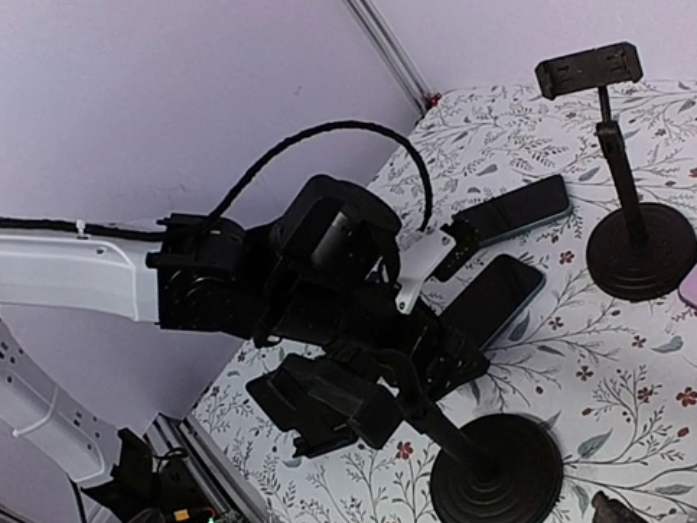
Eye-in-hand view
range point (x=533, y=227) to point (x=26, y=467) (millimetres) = 774
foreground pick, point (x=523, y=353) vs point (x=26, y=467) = point (x=523, y=353)
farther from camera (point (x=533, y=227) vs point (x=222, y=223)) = point (x=533, y=227)
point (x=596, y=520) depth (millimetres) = 86
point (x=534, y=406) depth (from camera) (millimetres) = 383
